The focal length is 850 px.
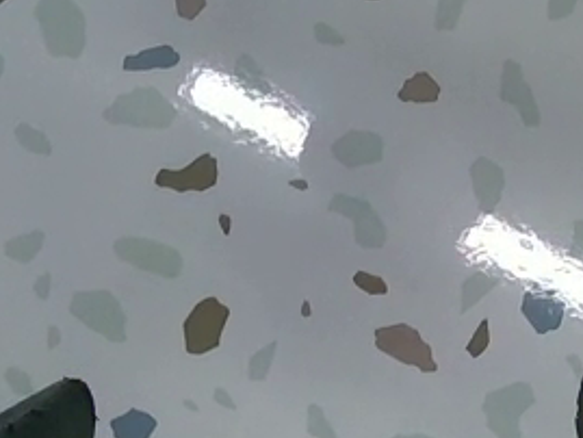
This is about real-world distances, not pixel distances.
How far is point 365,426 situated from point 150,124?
11.1 cm

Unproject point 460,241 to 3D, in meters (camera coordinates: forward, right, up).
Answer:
(0.236, 0.048, -0.006)

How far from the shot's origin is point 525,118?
223mm

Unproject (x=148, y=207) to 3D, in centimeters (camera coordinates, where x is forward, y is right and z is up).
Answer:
(25.4, -4.1, 0.3)

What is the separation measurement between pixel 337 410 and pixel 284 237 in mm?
58

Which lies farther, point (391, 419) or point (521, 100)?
point (391, 419)

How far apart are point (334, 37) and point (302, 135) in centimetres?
2.8

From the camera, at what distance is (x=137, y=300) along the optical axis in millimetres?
264

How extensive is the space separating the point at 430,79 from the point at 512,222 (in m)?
0.05

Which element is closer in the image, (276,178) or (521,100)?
(521,100)

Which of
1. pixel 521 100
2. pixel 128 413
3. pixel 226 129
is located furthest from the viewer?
pixel 128 413

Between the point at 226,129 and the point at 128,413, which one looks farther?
the point at 128,413

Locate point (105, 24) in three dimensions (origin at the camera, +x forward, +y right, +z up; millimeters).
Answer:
(241, -51, 53)

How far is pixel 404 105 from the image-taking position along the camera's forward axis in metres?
0.23

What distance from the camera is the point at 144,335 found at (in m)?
0.27

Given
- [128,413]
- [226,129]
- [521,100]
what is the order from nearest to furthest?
[521,100]
[226,129]
[128,413]

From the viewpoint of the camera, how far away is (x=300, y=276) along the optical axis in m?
0.25

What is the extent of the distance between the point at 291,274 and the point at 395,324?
0.03m

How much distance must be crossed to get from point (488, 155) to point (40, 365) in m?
0.16

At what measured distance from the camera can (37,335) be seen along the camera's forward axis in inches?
10.84

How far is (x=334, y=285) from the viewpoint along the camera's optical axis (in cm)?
24.9

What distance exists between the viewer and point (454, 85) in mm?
224

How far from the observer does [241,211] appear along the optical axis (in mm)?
248
